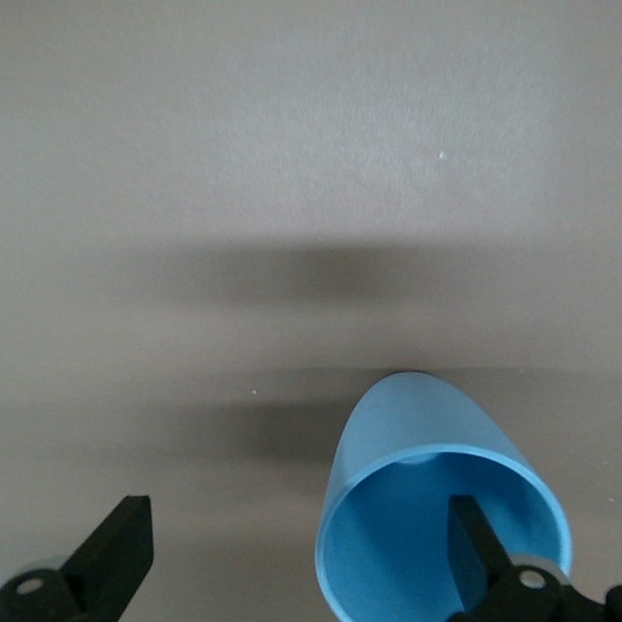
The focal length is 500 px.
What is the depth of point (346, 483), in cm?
15.7
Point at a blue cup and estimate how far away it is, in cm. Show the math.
Pixel: (416, 446)
Edge pixels: (318, 536), (522, 457)
Apparent size = √((522 − 318)² + (536 − 457)²) = 219 px
Actual size ≈ 7.0 cm
Distance from the camera = focal length × actual size ÷ apparent size = 500 × 7.0 ÷ 219 = 16.0 cm
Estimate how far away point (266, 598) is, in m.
0.291
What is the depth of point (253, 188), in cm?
23.9
